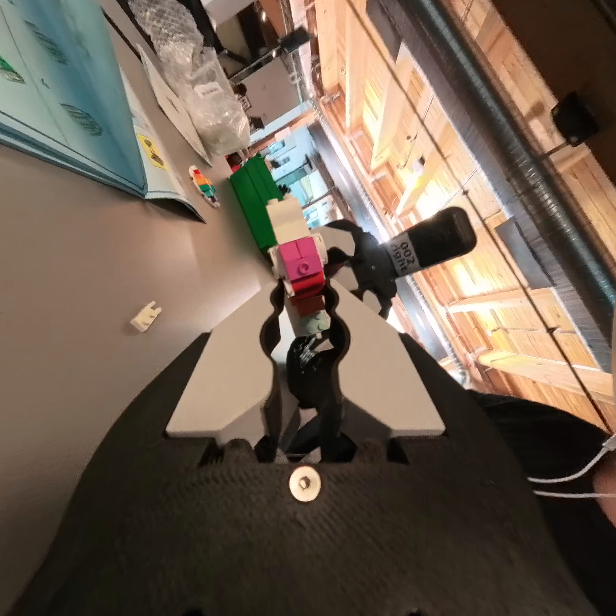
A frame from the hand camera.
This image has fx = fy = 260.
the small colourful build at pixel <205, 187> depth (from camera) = 375 millimetres
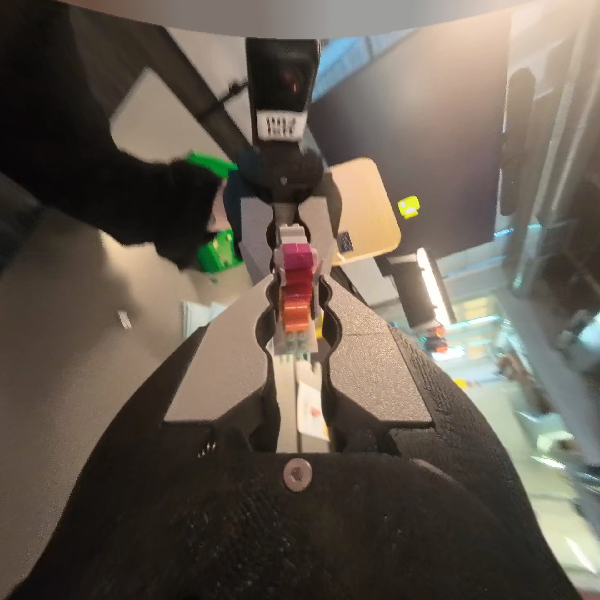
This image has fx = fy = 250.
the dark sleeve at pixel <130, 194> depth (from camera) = 288 millimetres
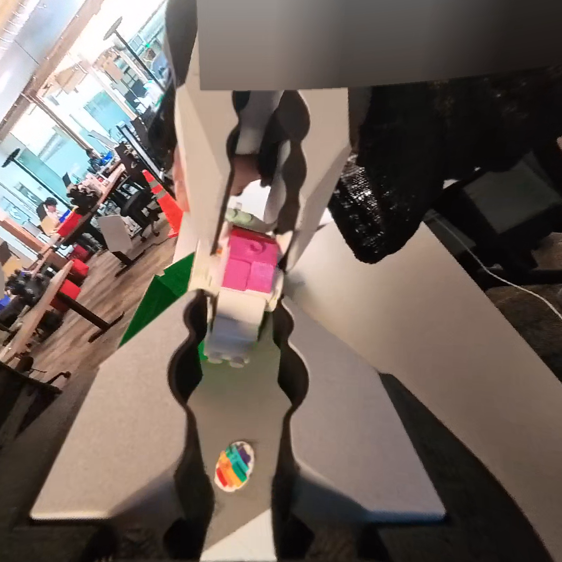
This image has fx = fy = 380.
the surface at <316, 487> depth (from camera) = 65 millimetres
